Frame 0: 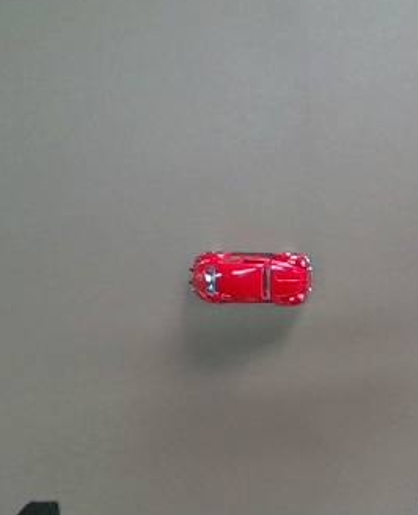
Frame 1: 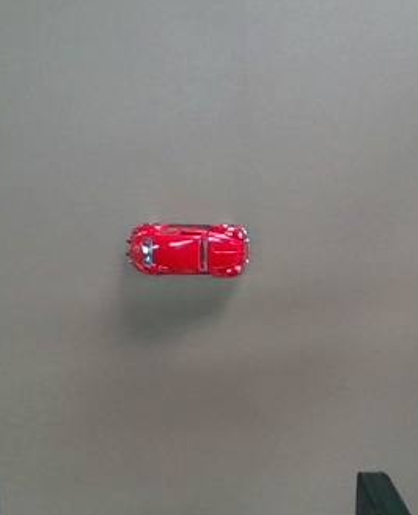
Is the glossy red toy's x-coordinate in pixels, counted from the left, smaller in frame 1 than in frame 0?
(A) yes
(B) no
A
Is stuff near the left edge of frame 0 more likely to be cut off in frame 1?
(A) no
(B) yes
B
